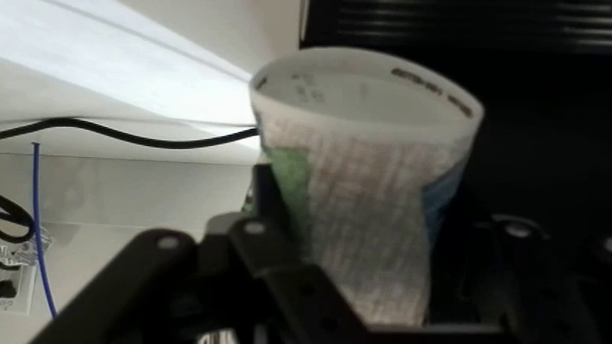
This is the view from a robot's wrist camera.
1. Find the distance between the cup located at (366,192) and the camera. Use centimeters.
14.9 centimeters.
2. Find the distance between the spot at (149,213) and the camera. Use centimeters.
84.1 centimeters.
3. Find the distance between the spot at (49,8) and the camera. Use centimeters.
32.9 centimeters.
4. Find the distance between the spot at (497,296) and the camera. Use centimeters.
11.9 centimeters.
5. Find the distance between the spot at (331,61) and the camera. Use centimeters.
17.9 centimeters.
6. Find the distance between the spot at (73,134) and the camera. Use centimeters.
66.9 centimeters.
